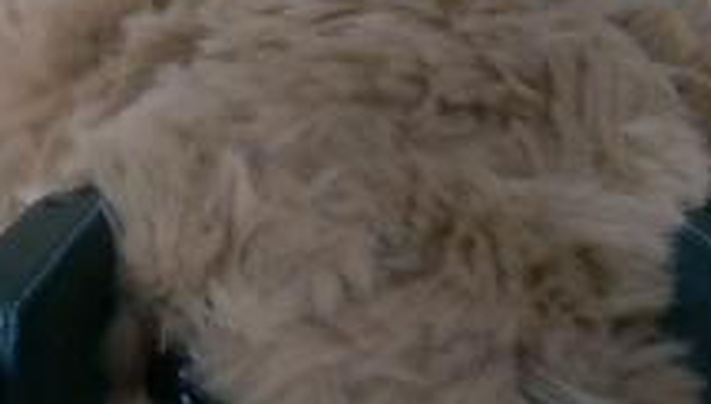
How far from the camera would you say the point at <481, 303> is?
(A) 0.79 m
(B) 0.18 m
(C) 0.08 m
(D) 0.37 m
(C)
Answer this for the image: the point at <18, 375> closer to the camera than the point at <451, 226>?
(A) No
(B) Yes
(B)
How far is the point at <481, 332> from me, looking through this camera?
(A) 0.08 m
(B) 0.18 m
(A)
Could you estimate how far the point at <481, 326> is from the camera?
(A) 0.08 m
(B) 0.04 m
(A)
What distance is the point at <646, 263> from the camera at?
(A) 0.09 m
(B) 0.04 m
(A)
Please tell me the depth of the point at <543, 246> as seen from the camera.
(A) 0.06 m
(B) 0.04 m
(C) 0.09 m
(C)
